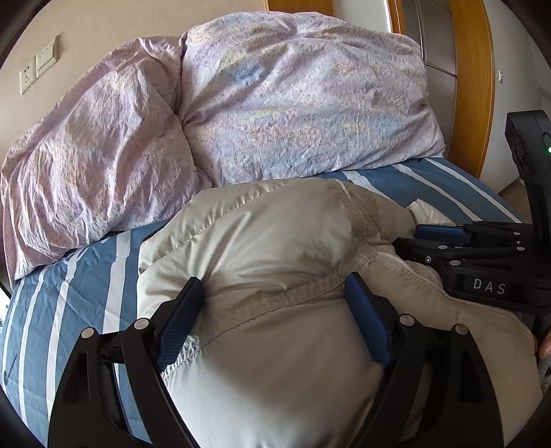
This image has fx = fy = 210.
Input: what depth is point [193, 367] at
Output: Maybe 8.0 cm.
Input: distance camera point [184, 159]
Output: Maybe 28.4 cm.
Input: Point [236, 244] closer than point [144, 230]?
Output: Yep.
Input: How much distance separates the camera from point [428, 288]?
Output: Roughly 9.3 cm from the viewpoint.
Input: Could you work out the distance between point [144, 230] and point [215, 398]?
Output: Around 28.9 cm, point to point.
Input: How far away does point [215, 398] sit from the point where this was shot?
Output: About 6.8 cm from the camera.
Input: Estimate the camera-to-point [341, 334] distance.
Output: Point [341, 334] sits about 8.8 cm away.
